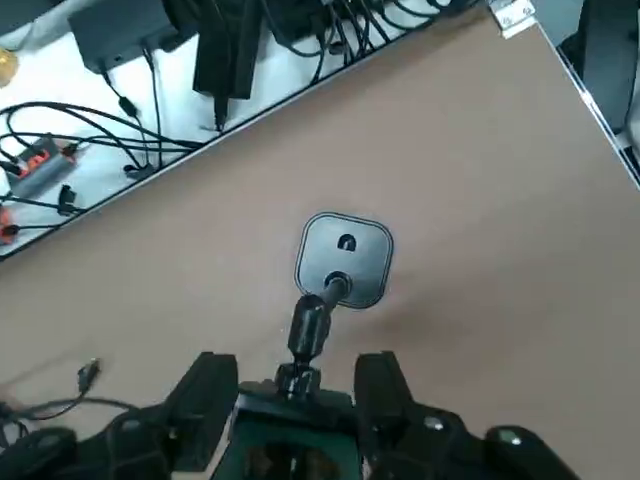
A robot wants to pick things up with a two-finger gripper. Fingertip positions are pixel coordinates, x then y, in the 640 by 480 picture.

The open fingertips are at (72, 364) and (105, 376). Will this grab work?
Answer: Yes

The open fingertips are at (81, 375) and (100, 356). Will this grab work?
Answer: No

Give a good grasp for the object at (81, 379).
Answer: [[75, 376], [98, 380]]

